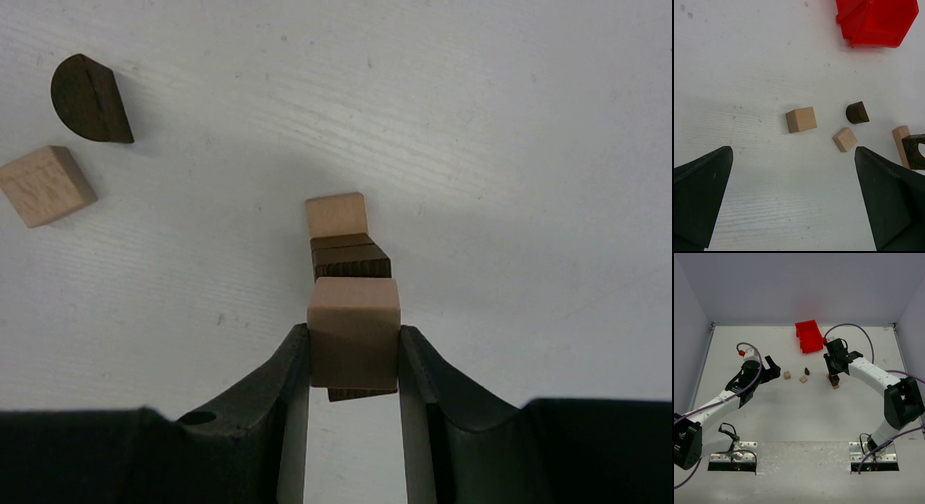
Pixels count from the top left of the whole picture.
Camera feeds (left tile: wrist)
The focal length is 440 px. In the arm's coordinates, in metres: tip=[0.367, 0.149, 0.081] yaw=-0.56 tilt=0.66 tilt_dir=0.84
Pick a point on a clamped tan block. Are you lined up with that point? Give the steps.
Clamped tan block: pixel (354, 330)
Where the gripper would land if it went straight down: (358, 324)
Offset right in the image ≈ -0.002 m
Offset up in the image ≈ 0.002 m
Image right, in the arm's axes = (cos(yaw), sin(yaw)) = (cos(-0.56), sin(-0.56)) = (0.847, -0.531)
Image up, in the arm's axes = (-sin(yaw), cos(yaw)) = (0.531, 0.847)
Move = offset right × image right + offset up × image up = -0.002 × (0.847, -0.531) + 0.002 × (0.531, 0.847) = (-0.001, 0.003) m
New position = tip + move = (0.367, 0.149) + (-0.001, 0.003) = (0.366, 0.152) m
Distance to move = √((-0.001)² + 0.003²) = 0.003 m
Lined up (within 0.02 m)? 0.003 < 0.02, so yes
